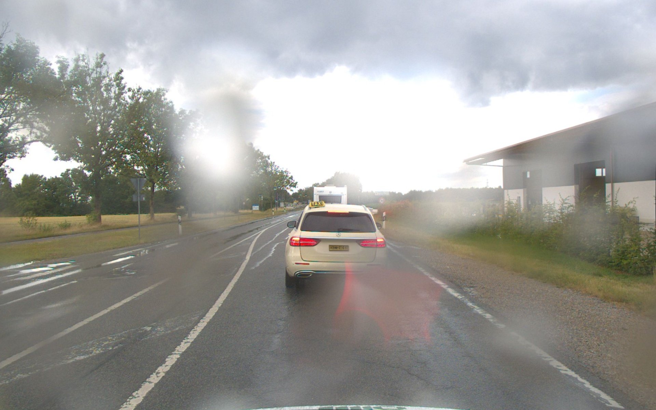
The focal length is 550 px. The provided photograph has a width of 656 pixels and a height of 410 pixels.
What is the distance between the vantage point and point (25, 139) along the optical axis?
33.5 m

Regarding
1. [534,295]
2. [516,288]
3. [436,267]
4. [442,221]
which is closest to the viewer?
[534,295]

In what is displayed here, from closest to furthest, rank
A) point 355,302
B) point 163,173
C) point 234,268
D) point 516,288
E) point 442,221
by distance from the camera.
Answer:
point 355,302, point 516,288, point 234,268, point 442,221, point 163,173

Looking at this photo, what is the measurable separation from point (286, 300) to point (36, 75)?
81.0ft

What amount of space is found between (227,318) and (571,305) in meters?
5.54

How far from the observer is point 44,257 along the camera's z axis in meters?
19.0

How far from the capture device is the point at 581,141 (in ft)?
152

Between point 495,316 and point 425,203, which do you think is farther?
point 425,203

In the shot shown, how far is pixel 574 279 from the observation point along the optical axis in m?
11.5

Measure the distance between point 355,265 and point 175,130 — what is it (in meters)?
46.6

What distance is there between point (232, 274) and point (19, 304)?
405 cm

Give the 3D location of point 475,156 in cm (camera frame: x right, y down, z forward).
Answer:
(1809, -546, 7045)

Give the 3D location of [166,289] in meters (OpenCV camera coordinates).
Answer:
(-2.96, 1.49, 9.81)

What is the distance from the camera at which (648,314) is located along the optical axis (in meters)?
8.55

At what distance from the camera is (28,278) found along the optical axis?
40.7 feet

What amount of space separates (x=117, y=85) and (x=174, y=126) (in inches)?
477

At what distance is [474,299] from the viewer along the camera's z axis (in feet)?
29.2

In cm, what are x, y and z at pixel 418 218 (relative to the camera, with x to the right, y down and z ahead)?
(728, 135, 4753)

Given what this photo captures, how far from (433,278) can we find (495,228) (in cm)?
1600

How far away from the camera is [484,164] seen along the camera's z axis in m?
74.9

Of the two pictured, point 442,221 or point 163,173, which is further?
point 163,173

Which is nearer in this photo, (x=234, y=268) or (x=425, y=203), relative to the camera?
(x=234, y=268)

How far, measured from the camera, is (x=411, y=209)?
168ft
